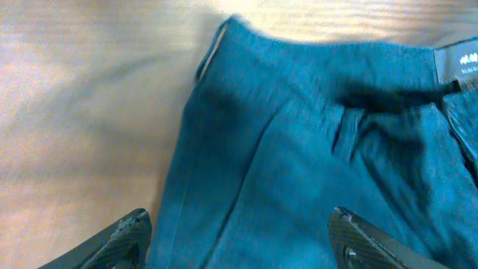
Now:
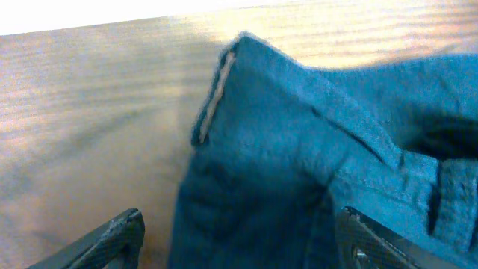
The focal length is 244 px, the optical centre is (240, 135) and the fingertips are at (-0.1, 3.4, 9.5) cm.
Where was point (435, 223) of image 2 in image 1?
[334, 147]
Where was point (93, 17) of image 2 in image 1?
out of view
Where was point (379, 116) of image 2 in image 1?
[321, 79]
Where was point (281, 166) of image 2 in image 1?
[246, 100]
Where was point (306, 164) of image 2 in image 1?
[262, 102]
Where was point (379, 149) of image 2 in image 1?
[309, 98]
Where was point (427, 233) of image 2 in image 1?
[331, 153]
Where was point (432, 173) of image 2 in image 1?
[338, 117]
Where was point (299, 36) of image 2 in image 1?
[278, 15]
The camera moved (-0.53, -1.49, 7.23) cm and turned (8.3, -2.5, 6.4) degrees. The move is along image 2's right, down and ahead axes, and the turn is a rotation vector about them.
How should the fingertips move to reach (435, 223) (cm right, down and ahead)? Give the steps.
Match in image 1: (334, 147)
Lens distortion: small
Corrected for the turn = (334, 147) rotated by (-8.3, 2.5, -6.4) degrees = (351, 172)
Parallax in x = 351 - 435 = -84 px
Pixels from centre = 351 - 240 = 111 px
Depth = (focal length * move right - pixels from centre * move ahead) / parallax = (244 * (-0.53) - 111 * 7.23) / (-84) = (-129.32 - 802.53) / (-84) = -931.85 / (-84) = 11.1 cm
Right of the camera ~ 9.0 cm
Down from the camera ~ 4.1 cm
Offset = (right, down, depth) - fingertips = (9.0, 4.1, 11.1) - (-0.1, 3.4, 9.5) = (9.1, 0.7, 1.6) cm
Between the fingers? no
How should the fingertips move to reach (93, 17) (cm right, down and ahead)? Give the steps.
Match in image 1: out of view, so can't triangulate
Estimated depth ~ 14.1 cm
Right of the camera = (x - centre x) * depth / focal length = (93 - 240) * 14.1 / 244 = -8.5 cm
Down from the camera = (y - centre y) * depth / focal length = (17 - 135) * 14.1 / 244 = -6.8 cm
Offset = (right, down, depth) - fingertips = (-8.5, -6.8, 14.1) - (-0.1, 3.4, 9.5) = (-8.4, -10.2, 4.6) cm
Between the fingers? no
